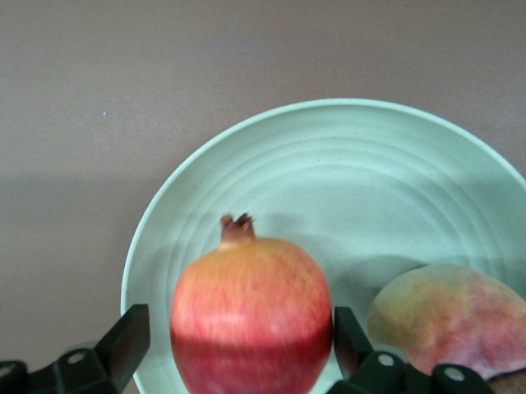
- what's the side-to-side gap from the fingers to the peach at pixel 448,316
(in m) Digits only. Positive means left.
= -0.082
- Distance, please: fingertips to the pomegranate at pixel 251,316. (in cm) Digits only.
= 5.0
